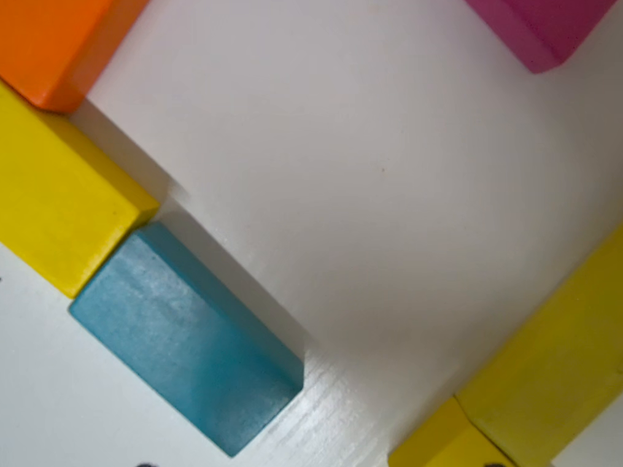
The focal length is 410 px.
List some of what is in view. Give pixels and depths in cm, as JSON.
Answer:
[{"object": "teal block", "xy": [185, 344], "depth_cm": 10.6}, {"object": "long yellow block", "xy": [614, 318], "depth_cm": 11.1}]

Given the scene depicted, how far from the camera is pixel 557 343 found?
113 mm

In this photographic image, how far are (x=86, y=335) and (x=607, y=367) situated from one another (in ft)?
0.488

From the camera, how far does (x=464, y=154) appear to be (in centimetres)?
11.7

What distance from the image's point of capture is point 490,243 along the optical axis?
12.1 cm

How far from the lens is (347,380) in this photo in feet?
0.412

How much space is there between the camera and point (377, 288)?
0.122m

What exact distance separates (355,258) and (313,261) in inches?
0.48

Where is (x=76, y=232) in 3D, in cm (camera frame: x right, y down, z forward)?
(-5.9, 0.0, 10.4)

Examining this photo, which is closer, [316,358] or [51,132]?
[51,132]

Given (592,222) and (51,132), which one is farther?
(592,222)

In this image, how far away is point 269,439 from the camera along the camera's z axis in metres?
0.127

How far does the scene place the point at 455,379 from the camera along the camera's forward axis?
127mm

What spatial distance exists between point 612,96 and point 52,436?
18.8cm

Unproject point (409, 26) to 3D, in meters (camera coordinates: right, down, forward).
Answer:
(0.026, -0.050, 0.112)

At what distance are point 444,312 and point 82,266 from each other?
0.334ft

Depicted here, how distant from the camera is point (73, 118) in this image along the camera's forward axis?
0.113 m
